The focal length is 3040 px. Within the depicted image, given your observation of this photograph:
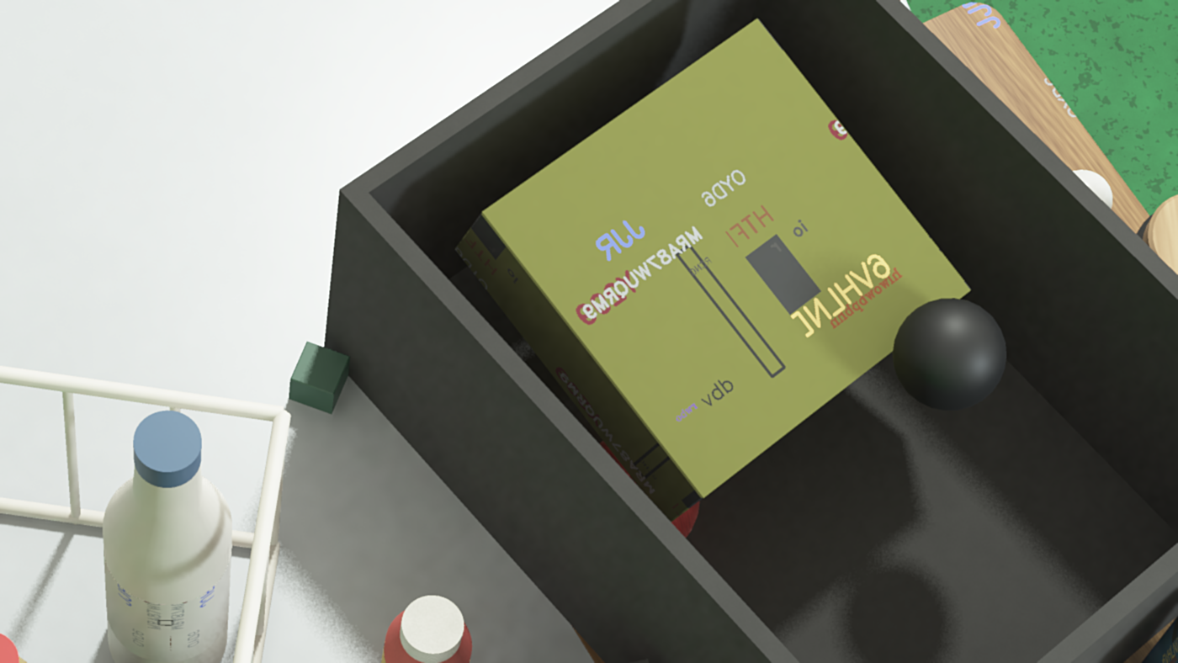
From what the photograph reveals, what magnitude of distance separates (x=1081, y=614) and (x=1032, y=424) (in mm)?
112

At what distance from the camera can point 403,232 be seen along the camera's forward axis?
146.7cm

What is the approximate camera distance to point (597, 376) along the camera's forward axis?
1490 millimetres

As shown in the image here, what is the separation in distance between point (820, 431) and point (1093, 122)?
0.918 meters

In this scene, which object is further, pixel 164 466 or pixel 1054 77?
pixel 1054 77

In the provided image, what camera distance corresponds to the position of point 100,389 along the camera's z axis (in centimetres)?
141.9

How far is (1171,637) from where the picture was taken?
4.903 ft

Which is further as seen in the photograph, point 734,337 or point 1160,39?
point 1160,39

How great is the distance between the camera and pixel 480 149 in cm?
153.6

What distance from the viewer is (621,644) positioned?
5.008ft

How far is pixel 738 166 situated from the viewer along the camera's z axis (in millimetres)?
1530

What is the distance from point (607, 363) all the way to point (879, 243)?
0.161 metres

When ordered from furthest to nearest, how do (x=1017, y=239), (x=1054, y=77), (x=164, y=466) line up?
(x=1054, y=77), (x=1017, y=239), (x=164, y=466)

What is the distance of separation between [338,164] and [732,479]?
281 mm

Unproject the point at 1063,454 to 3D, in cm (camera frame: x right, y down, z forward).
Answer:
(25.6, 6.7, 164.4)

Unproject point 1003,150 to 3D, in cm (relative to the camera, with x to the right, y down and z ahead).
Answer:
(21.1, -9.2, 154.9)

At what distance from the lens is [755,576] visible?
1589 mm
